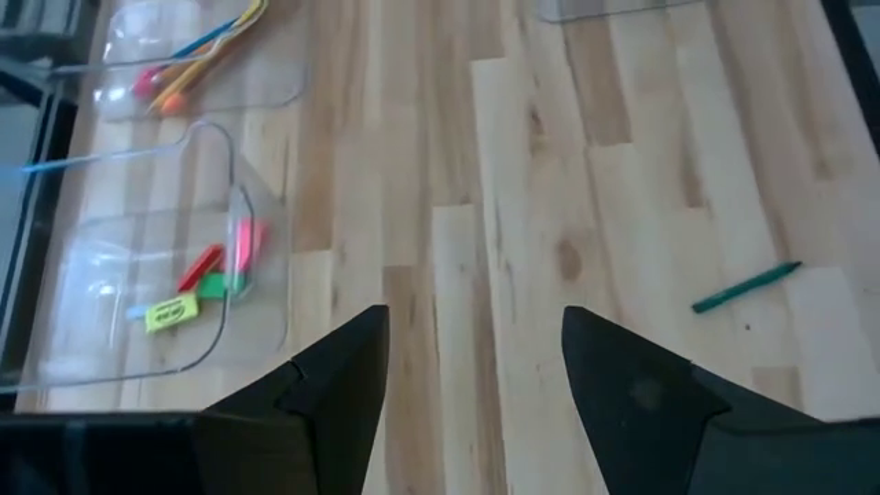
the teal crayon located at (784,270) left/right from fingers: right 25 cm
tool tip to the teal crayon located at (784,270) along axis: 21 cm
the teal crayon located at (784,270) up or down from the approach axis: down
